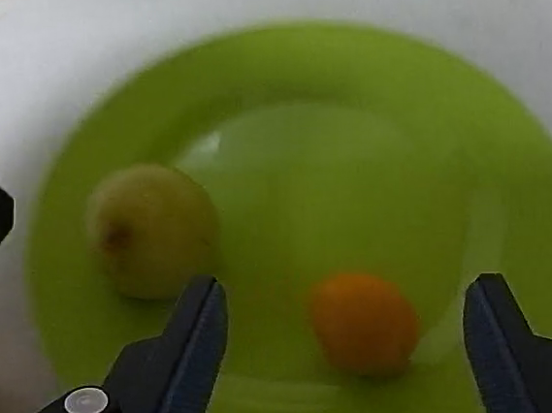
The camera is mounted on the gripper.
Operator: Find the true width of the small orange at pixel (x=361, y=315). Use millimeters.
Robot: about 35 millimeters
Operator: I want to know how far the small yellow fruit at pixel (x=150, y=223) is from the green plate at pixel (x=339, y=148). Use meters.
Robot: about 0.101 meters
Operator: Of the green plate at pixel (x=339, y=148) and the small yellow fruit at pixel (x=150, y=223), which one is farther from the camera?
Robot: the green plate
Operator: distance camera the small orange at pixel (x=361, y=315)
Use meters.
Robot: about 0.182 meters
